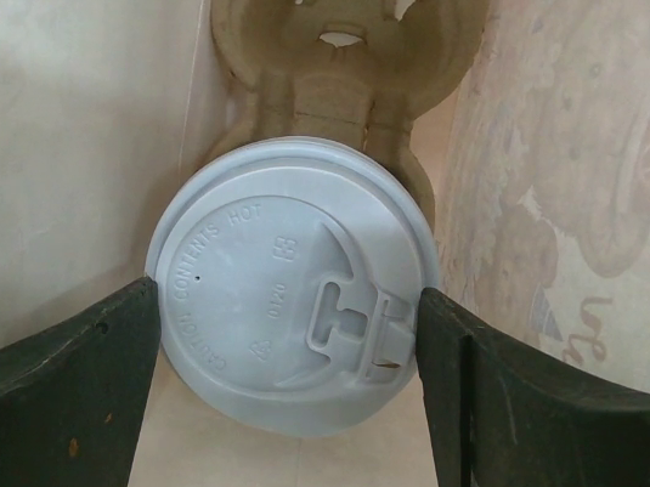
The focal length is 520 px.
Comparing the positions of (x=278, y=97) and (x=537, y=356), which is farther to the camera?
(x=278, y=97)

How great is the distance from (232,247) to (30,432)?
7.1 cm

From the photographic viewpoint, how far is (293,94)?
18.8cm

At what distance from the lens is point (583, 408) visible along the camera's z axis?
0.193 feet

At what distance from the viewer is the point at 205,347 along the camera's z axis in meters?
0.15

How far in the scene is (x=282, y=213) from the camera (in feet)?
0.46

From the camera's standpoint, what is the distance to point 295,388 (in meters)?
0.15

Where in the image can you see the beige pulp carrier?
(344, 15)

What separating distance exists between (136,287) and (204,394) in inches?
1.47

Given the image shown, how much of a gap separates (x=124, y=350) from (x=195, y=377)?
0.110 feet

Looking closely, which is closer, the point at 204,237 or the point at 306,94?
the point at 204,237

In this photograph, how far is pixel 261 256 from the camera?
142 mm

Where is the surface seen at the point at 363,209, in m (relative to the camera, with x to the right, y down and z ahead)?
(0.010, -0.009, 0.137)

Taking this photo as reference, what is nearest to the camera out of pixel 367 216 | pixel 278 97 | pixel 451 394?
pixel 451 394

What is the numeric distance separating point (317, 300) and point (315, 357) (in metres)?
0.02

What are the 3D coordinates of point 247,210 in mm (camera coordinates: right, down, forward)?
(-21, -9, 139)

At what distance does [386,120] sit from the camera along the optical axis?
0.635 feet

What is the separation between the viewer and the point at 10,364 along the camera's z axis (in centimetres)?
8.5
